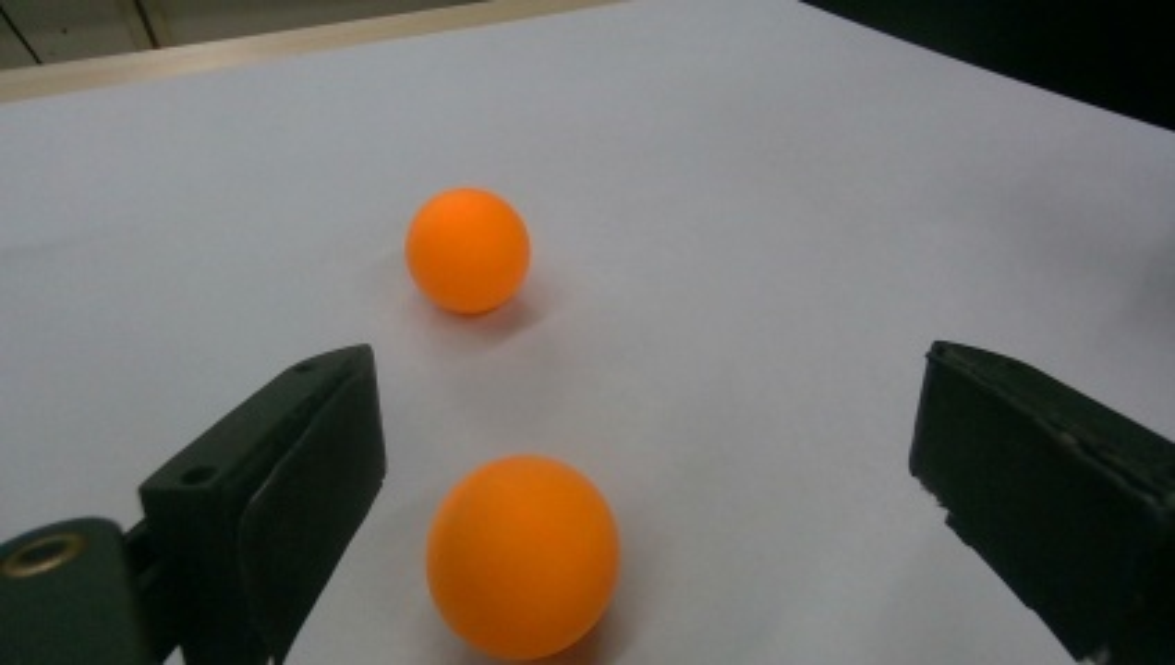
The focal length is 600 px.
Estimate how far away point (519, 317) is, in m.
0.21
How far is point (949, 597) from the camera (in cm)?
15.0
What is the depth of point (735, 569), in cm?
15.1
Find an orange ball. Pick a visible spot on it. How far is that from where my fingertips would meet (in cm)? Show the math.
Where the fingertips would meet: pixel (639, 372), depth ≈ 11.4 cm
Orange ball: pixel (525, 538), depth ≈ 11.2 cm
Forward = object depth - fingertip depth = 11.2 - 11.4 = -0.2 cm
Right of the fingertips ≈ -2.1 cm
Down from the fingertips ≈ 3.1 cm
Straight-line distance = √(forward² + right² + down²) = √((-0.2)² + (-2.1)² + 3.1²) = 3.7 cm
